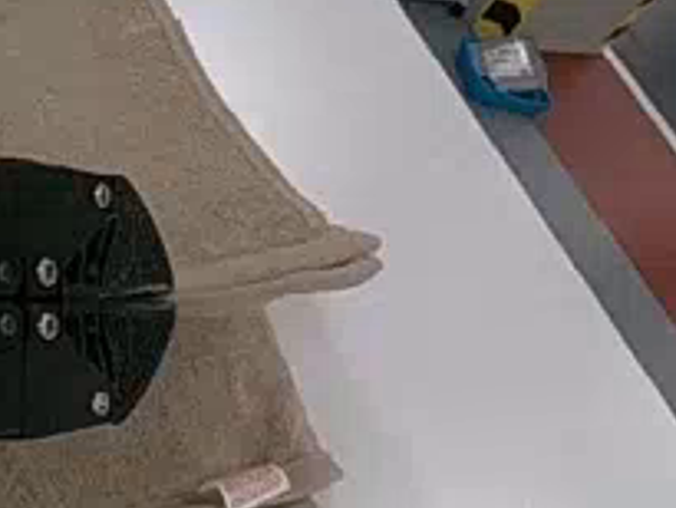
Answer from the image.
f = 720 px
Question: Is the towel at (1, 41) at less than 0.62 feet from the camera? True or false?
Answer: False.

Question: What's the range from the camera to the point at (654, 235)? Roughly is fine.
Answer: Approx. 8 feet.

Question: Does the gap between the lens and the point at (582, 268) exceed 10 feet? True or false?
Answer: False.

